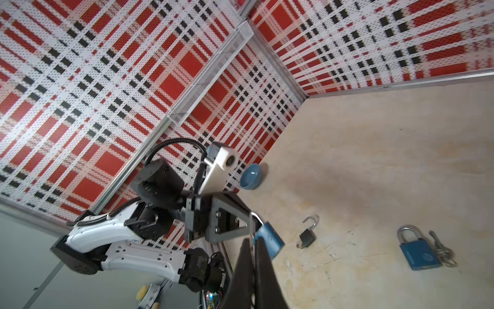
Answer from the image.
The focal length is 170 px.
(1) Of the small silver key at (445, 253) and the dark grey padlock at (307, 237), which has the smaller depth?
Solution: small silver key
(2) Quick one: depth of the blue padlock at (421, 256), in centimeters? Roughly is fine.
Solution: 27
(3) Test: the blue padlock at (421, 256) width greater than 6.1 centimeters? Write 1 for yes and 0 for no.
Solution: 0
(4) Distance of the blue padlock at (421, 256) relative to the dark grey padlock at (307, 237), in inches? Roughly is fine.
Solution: 8
